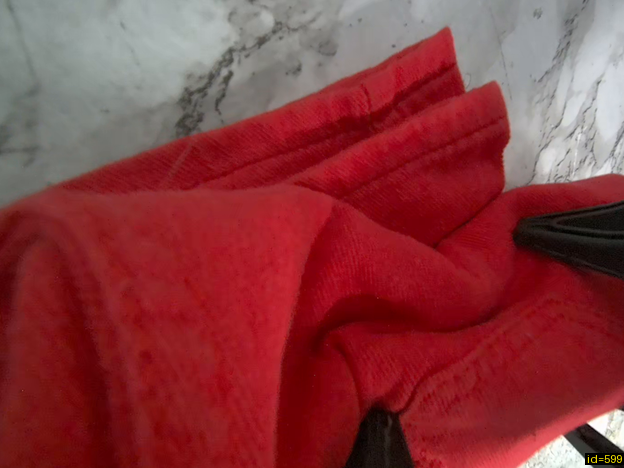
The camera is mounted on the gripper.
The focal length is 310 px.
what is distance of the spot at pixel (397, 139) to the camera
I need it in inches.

3.8

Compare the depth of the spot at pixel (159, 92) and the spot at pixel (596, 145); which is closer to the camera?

spot at pixel (159, 92)

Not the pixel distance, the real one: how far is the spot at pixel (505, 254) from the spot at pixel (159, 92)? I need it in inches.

4.8

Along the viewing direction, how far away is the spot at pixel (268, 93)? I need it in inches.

3.8

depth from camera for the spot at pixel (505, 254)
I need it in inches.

4.2

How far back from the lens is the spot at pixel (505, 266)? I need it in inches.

4.1

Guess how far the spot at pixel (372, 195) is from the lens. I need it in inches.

3.8

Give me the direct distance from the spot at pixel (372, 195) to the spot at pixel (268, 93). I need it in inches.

1.7

